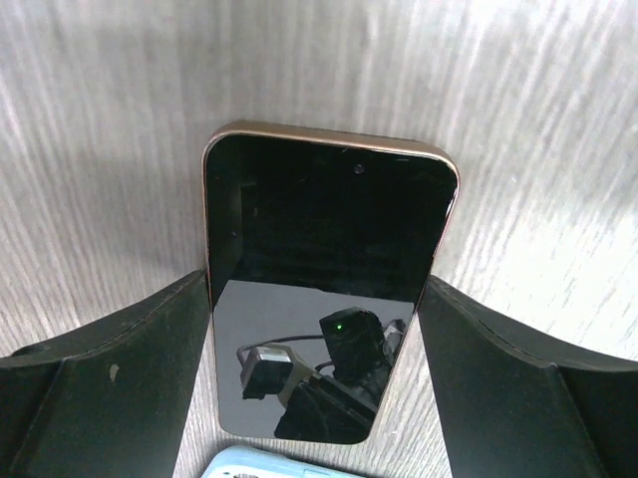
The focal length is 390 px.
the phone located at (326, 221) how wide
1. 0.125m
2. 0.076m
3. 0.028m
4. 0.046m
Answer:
2
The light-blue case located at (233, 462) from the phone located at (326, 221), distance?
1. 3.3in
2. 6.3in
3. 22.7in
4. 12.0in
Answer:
2
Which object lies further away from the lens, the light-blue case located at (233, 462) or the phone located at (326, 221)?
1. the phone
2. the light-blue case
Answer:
2
